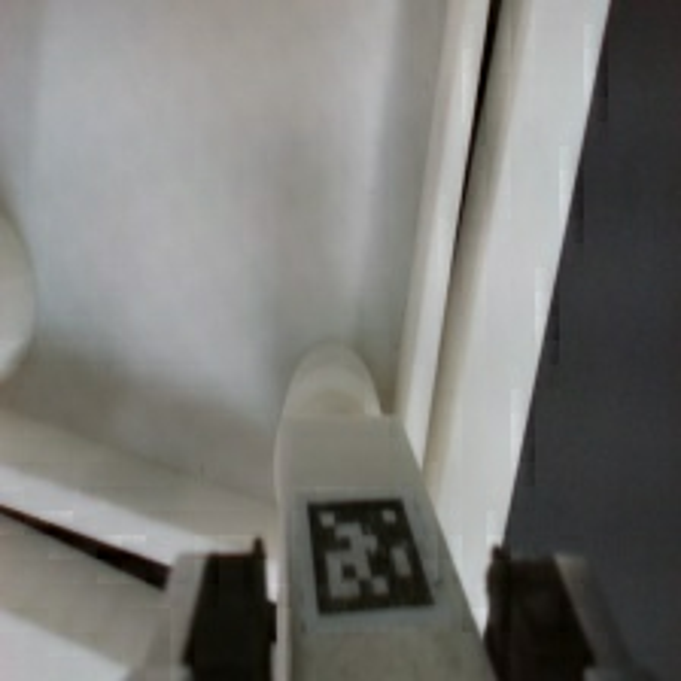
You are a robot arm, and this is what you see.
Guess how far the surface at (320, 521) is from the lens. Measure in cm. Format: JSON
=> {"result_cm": 9.4}
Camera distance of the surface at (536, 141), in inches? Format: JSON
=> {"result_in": 5.2}
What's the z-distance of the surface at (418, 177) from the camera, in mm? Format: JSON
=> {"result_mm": 159}
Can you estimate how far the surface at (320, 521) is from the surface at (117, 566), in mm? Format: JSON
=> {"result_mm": 99}
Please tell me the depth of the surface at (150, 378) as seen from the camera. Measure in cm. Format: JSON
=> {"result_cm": 15.8}
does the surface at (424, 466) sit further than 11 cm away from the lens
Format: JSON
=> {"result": true}
